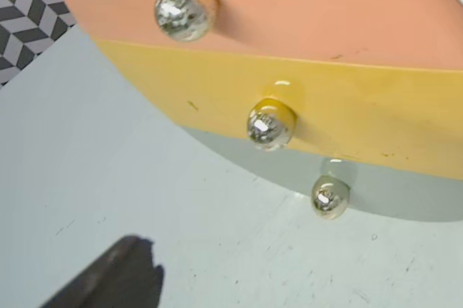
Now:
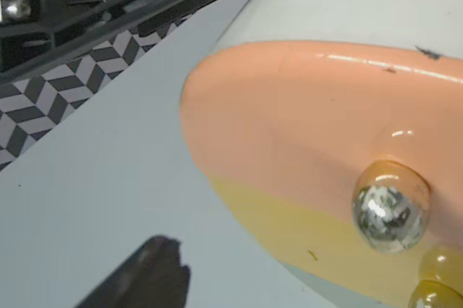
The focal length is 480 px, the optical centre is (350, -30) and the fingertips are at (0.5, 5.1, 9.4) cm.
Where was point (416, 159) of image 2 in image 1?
out of view
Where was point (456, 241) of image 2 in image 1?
[257, 47]
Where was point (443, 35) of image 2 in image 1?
out of view
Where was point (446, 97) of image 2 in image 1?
out of view
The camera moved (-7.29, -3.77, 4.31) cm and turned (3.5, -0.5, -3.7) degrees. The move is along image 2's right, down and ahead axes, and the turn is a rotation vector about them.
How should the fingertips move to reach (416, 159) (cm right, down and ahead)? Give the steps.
In image 1: out of view, so can't triangulate
Depth ≈ 13.4 cm
Right of the camera ≈ 1.8 cm
Down from the camera ≈ 4.9 cm
From the fingertips = (right, down, depth) - fingertips = (1.8, 4.9, 13.4) - (0.5, 5.1, 9.4) = (1.3, -0.2, 4.0) cm
Between the fingers? no
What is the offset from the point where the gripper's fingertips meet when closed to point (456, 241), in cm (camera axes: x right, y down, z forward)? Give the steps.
In image 1: (257, 47)
Lens distortion: small
Corrected for the turn = (257, 47) rotated by (-3.5, 0.5, 3.7) degrees = (255, 71)
Disparity in x = 255 - 456 = -201 px
Pixels from centre = 255 - 350 = -95 px
Depth = (focal length · move right - pixels from centre · move ahead) / disparity = (480 · (-7.29) - (-95) · 4.31) / (-201) = (-3499.2 - (-409.45)) / (-201) = -3089.75 / (-201) = 15.4 cm
Right of the camera ≈ 3.4 cm
Down from the camera ≈ 8.1 cm
From the fingertips = (right, down, depth) - fingertips = (3.4, 8.1, 15.4) - (0.5, 5.1, 9.4) = (2.9, 3.0, 6.0) cm
Between the fingers? no
